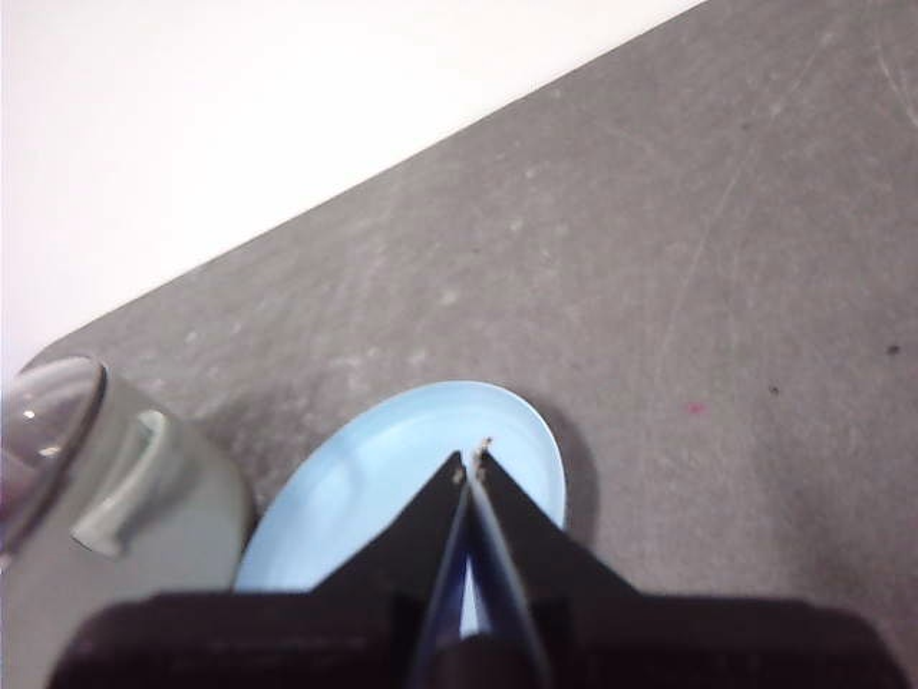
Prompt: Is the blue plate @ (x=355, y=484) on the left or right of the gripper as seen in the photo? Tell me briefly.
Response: Measured against the claw, the blue plate @ (x=355, y=484) lies left.

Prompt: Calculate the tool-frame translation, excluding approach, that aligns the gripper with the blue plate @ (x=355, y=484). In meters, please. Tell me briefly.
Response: Move 0.072 m to the left and 0.159 m down.

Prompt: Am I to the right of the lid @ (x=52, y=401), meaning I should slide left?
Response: Yes

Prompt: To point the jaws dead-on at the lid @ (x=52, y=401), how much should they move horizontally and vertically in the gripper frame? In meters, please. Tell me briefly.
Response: You'd move 0.279 m to the left and 0.121 m down.

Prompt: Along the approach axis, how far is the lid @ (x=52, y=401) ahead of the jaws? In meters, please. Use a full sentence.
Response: Counting only the direction the gripper points, the lid @ (x=52, y=401) is ahead of the jaw tips by 0.276 m.

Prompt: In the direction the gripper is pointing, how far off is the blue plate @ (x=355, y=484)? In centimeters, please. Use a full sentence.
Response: Moving straight along its axis, the tool tip reaches the level of the blue plate @ (x=355, y=484) after 23.3 cm.

